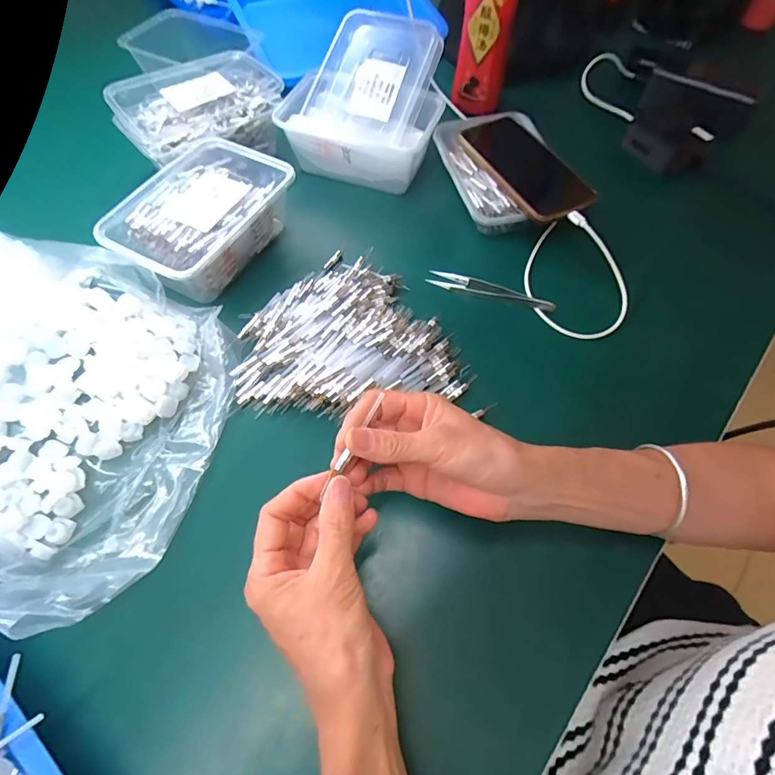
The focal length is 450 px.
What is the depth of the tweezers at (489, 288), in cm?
43.4
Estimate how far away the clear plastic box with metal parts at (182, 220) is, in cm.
44.3
